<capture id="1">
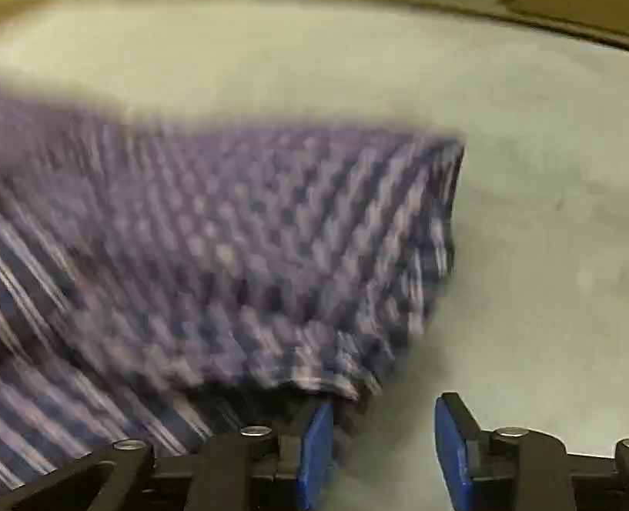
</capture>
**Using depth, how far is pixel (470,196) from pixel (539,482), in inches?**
8.4

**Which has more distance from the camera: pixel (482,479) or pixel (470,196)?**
pixel (470,196)

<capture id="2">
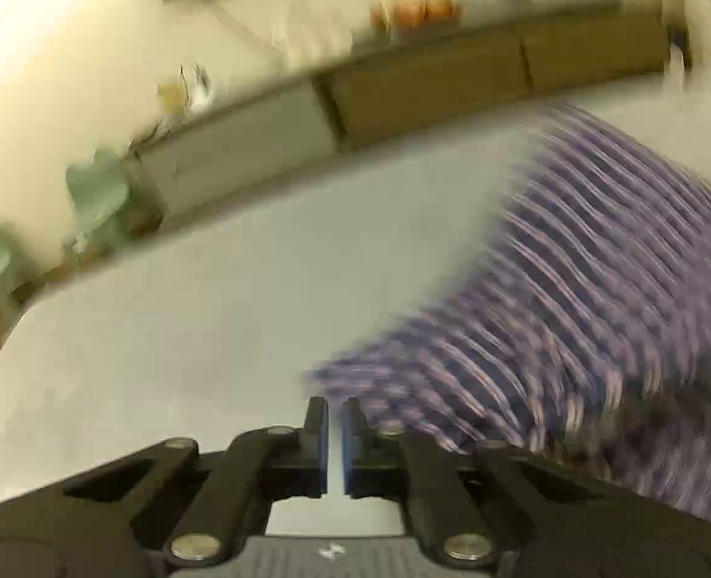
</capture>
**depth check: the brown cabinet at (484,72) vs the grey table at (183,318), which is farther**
brown cabinet

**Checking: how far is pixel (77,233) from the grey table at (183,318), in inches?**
53.1

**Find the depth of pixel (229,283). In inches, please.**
14.5

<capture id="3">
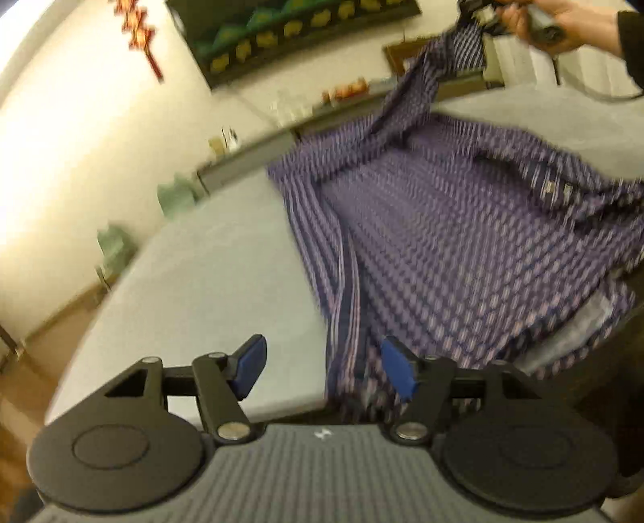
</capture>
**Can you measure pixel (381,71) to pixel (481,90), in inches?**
24.0

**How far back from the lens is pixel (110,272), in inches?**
77.2

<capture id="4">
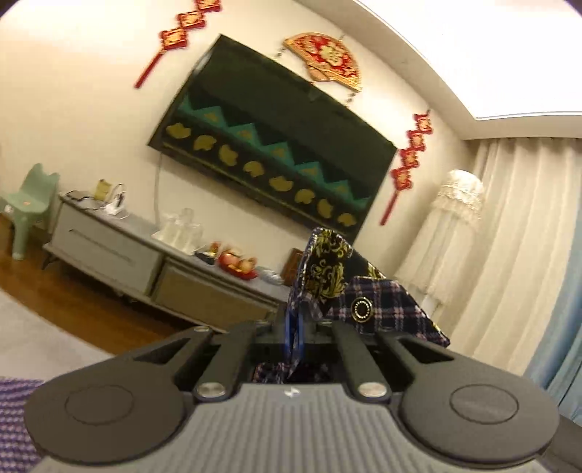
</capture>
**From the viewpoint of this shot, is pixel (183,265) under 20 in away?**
no

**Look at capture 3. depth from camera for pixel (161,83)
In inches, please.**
57.0

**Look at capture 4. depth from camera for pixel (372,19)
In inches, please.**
51.4

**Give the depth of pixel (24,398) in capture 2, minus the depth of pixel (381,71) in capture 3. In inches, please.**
-45.8

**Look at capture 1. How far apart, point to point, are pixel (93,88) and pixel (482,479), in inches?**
20.4

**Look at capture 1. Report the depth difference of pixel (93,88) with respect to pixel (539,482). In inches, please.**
16.7

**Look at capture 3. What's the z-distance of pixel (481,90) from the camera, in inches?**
49.1

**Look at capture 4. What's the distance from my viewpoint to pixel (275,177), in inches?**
60.0

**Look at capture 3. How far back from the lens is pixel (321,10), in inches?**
47.9

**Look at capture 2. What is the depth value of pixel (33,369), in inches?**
15.0

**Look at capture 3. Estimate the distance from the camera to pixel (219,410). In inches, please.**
2.6

